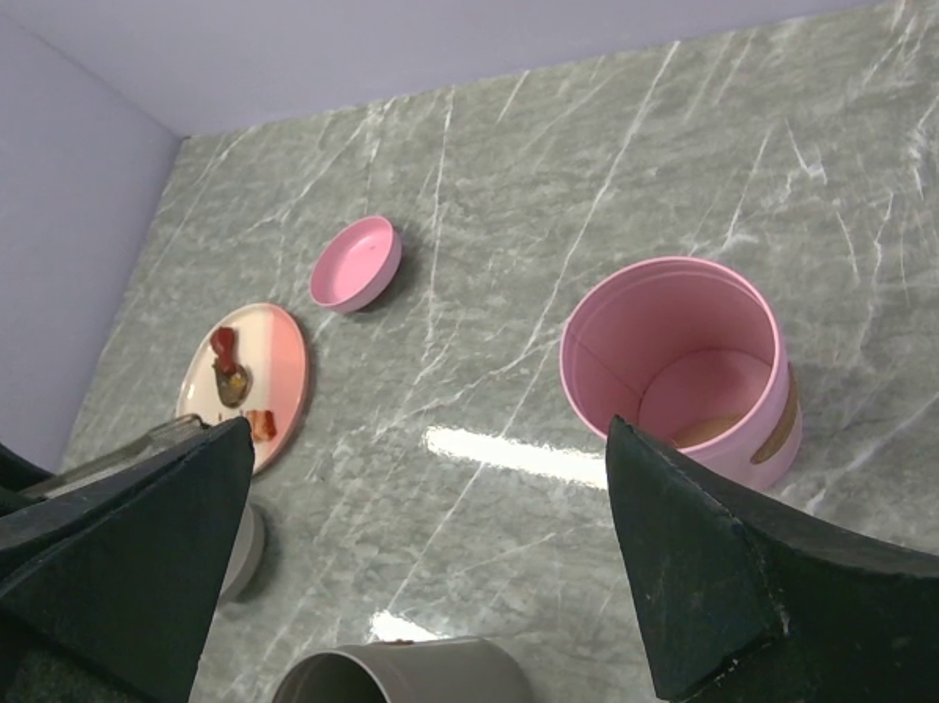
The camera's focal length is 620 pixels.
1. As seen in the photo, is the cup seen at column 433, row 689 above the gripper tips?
no
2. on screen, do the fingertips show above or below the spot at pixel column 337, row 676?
above
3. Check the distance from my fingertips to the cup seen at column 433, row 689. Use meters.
0.269
